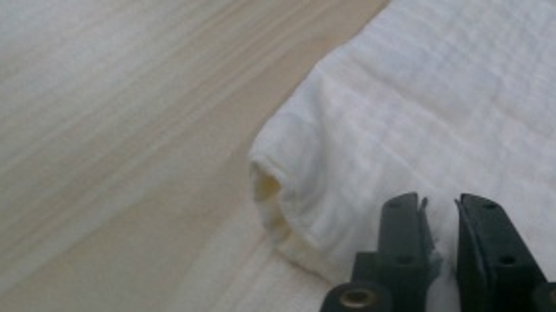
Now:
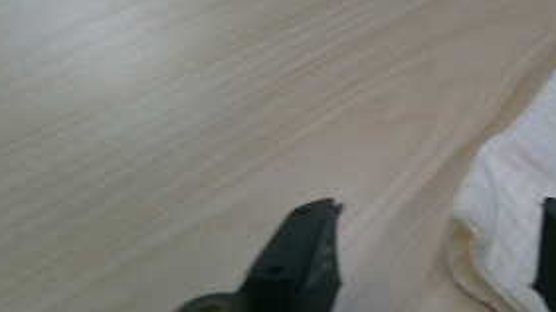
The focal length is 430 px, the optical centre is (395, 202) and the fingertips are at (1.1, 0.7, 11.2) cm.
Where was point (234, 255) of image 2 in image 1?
[146, 263]
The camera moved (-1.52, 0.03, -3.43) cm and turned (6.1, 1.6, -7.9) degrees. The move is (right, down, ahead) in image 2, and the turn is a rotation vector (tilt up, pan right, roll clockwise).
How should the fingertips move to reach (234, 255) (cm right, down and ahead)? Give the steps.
Match in image 1: (146, 263)
Lens distortion: small
Without the rotation = (146, 263) rotated by (-6.1, -1.6, 7.9) degrees = (116, 275)
Disparity in x = 116 − 234 = -118 px
Pixels from centre = 116 − 395 = -279 px
Depth = (focal length × move right − pixels from centre × move ahead) ÷ disparity = (430 × (-1.52) − (-279) × (-3.43)) ÷ (-118) = (-653.6 − 956.97) ÷ (-118) = -1610.57 ÷ (-118) = 13.6 cm
Right of the camera = (x − centre x) × depth ÷ focal length = (234 − 395) × 13.6 ÷ 430 = -5.1 cm
Down from the camera = (y − centre y) × depth ÷ focal length = (255 − 202) × 13.6 ÷ 430 = 1.7 cm
From the fingertips = (right, down, depth) − fingertips = (-5.1, 1.7, 13.6) − (1.1, 0.7, 11.2) = (-6.2, 1.0, 2.4) cm
Between the fingers? no
